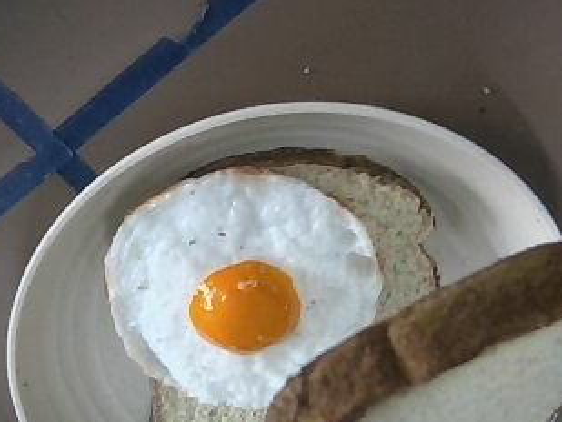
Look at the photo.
more distant: the bread located at (x=459, y=395) or the egg located at (x=240, y=295): the egg
the spot at (x=40, y=264) depth from viewpoint: 267 mm
range to the spot at (x=533, y=299): 170 mm
the spot at (x=519, y=13) z distance from camera: 273 mm
